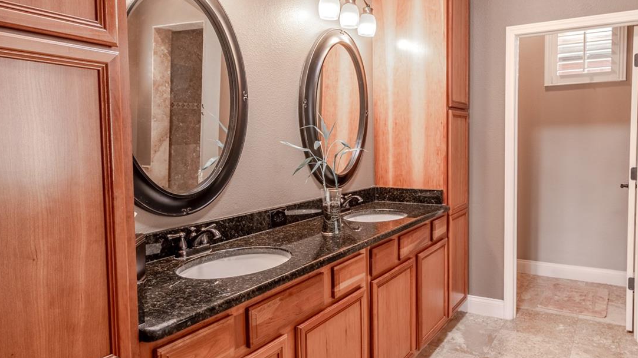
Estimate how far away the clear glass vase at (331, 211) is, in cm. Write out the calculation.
Edge pixels: (331, 187), (331, 235)
Real size ≈ 22.8 cm
Apparent size = 235 - 187 = 48 px
Focal length ≈ 430 px
Distance from the camera = focal length · real size / apparent size = 430 · 22.8 / 48 = 204.2 cm
